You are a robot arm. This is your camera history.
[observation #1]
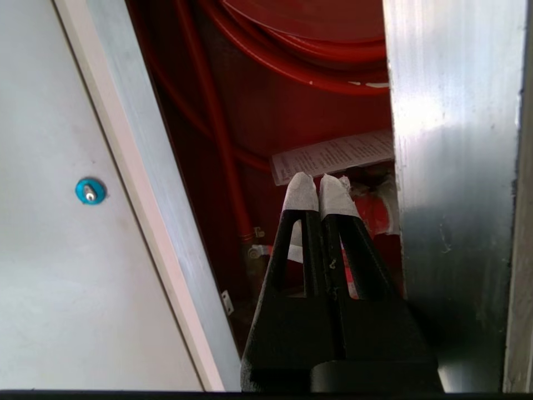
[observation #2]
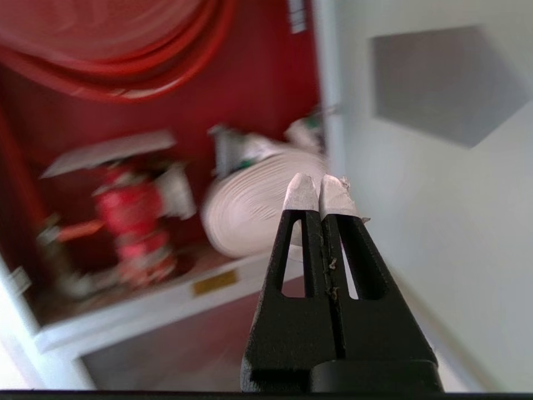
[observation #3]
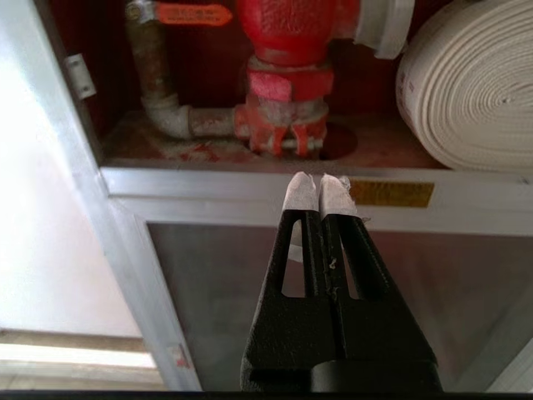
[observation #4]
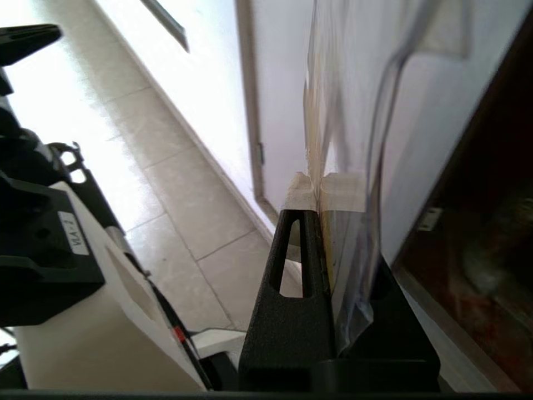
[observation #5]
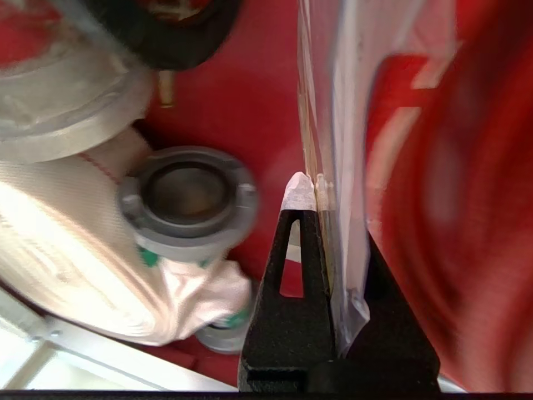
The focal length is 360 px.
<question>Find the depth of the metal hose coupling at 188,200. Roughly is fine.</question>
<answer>about 11 inches</answer>
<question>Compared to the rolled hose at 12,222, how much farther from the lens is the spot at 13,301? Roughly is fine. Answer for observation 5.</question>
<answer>about 4 inches</answer>
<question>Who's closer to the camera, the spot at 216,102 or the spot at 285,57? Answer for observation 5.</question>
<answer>the spot at 285,57</answer>
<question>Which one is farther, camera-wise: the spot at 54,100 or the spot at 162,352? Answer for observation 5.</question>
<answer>the spot at 162,352</answer>
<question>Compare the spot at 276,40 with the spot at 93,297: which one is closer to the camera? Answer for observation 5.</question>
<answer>the spot at 276,40</answer>
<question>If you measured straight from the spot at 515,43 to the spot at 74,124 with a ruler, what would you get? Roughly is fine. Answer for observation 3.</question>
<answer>about 17 inches</answer>
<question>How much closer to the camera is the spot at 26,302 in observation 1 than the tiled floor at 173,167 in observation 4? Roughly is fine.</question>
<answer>46 inches</answer>
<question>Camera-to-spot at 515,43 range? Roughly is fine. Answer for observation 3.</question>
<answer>about 12 inches</answer>
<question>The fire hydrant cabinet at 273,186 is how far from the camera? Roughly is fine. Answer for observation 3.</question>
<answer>about 15 inches</answer>
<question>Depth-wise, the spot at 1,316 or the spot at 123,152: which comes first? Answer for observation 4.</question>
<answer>the spot at 1,316</answer>
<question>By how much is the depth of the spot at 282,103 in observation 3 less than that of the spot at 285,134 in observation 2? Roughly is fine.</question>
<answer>17 inches</answer>
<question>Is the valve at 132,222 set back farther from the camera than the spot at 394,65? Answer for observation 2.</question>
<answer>yes</answer>
